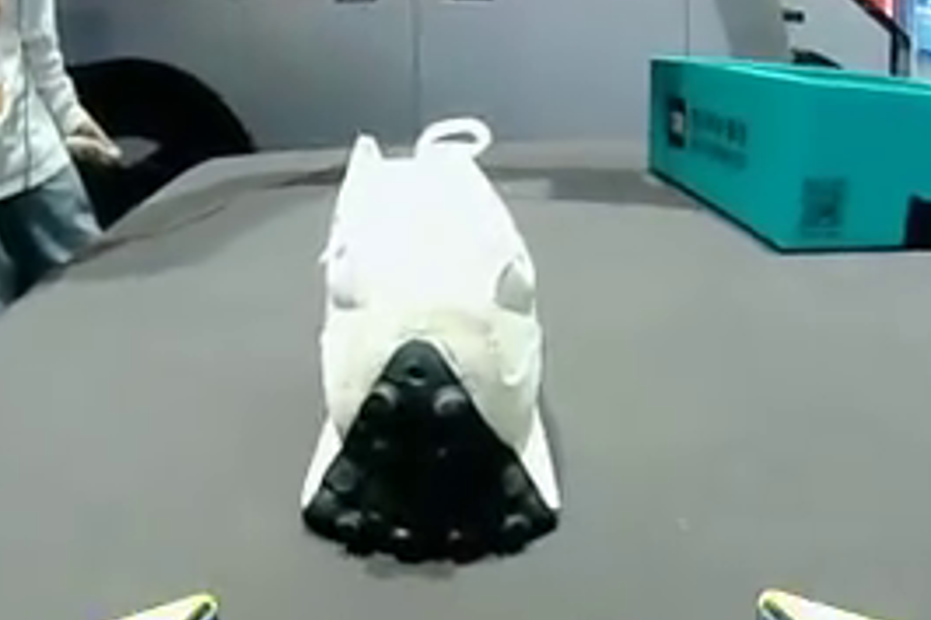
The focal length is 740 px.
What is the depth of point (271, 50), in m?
2.49
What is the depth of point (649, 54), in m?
2.66
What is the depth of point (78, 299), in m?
0.50
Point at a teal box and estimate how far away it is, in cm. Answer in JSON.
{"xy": [827, 159], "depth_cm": 53.3}
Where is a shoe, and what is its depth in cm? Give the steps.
Pixel: (428, 467)
Edge pixels: (320, 341), (540, 341)
Size in pixels = 540 - 320 = 220 px
Physical size ≈ 7.1 cm
Distance from the camera = focal length · physical size / size in pixels = 740 · 7.1 / 220 = 23.9 cm
